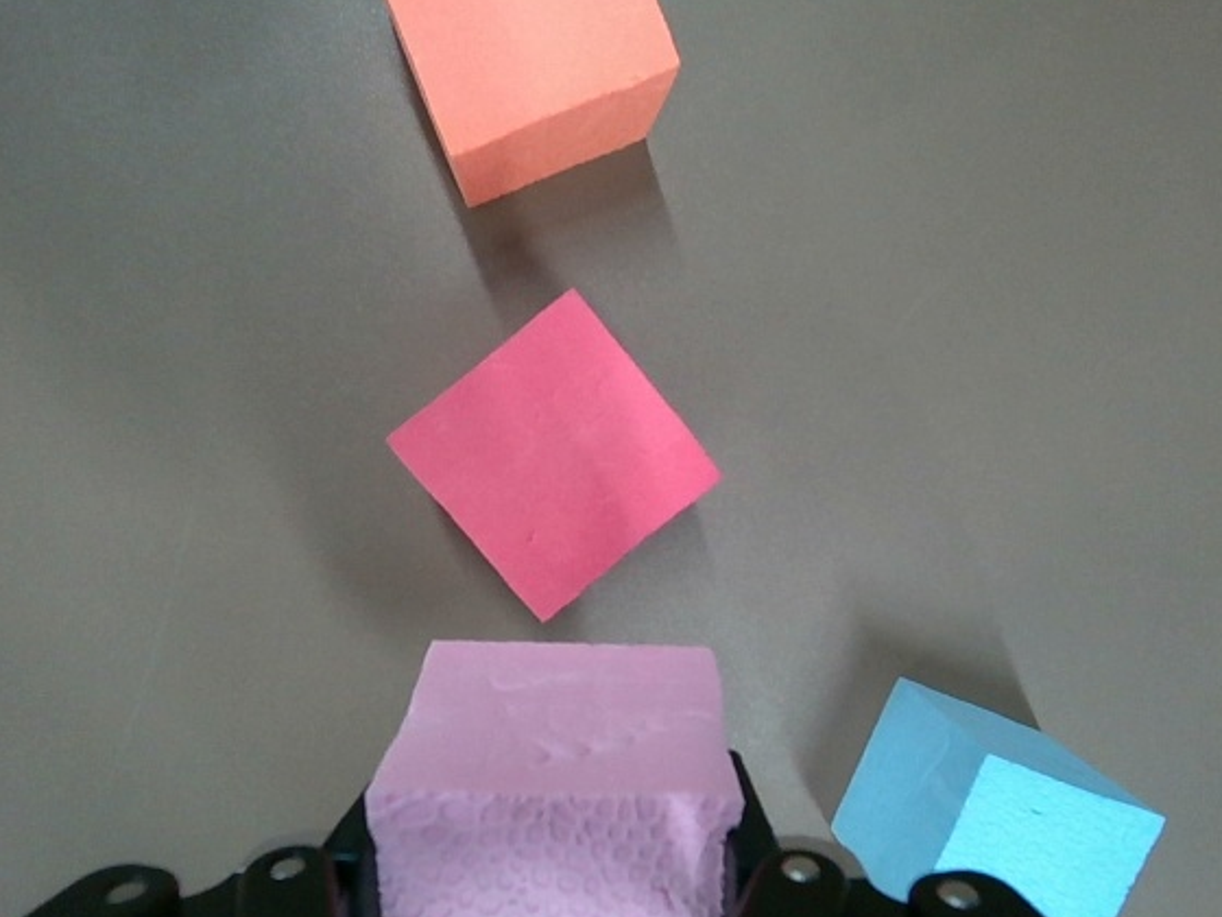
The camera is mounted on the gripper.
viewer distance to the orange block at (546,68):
19.8 centimeters.
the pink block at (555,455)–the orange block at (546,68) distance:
9.1 centimeters.
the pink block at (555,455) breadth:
5.9 centimeters.
